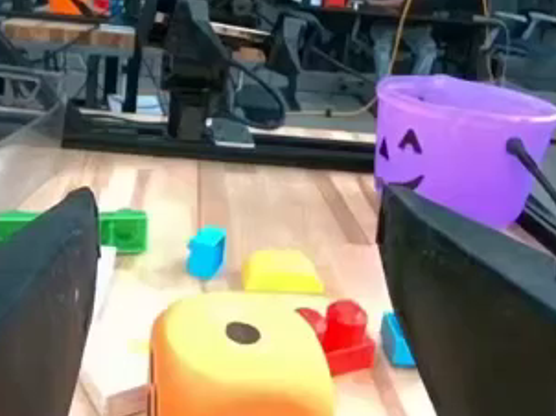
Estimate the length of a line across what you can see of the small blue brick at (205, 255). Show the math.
True size ≈ 4.1 cm
Opposite edges: (203, 279), (208, 227)
Size in pixels = √((208 - 203)² + (279 - 227)²) = 52 px
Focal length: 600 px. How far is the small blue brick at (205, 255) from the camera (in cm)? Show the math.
Depth = focal length × true size / size in pixels = 600 × 4.1 / 52 = 47.3 cm
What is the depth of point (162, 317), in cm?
30.0
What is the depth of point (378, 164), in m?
0.629
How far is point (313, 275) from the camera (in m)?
0.479
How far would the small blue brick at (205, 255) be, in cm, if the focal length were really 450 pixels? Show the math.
Depth = focal length × true size / size in pixels = 450 × 4.1 / 52 = 35.5 cm
